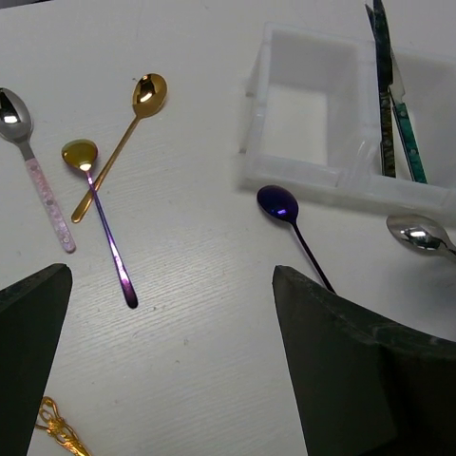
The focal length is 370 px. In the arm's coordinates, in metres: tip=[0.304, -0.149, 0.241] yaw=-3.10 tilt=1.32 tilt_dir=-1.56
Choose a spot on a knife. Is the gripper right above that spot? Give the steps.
Knife: pixel (386, 95)
Where the gripper would land: (152, 349)
Gap right in the picture ≈ 0.257 m
Gap up in the picture ≈ 0.276 m
Picture right, in the arm's axes = (cos(yaw), sin(yaw)) = (cos(-3.10), sin(-3.10)) = (-0.999, -0.042)
Picture up, in the arm's axes = (-sin(yaw), cos(yaw)) = (0.042, -0.999)
Move = gap right × picture right + gap up × picture up = 0.257 × (-0.999, -0.042) + 0.276 × (0.042, -0.999) = (-0.245, -0.287) m
Goal = tip + move = (0.304, -0.149) + (-0.245, -0.287) = (0.059, -0.436) m
Distance to move = √((-0.245)² + (-0.287)²) = 0.377 m
Lined up (within 0.02 m)? 0.377 ≥ 0.02, so no
